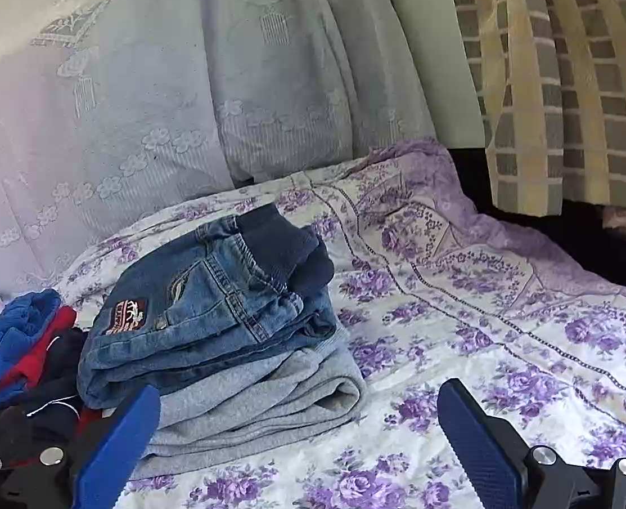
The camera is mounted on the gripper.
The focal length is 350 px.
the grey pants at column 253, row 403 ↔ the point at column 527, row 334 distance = 268 millimetres
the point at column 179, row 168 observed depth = 574 millimetres
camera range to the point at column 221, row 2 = 534 millimetres
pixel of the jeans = column 214, row 307
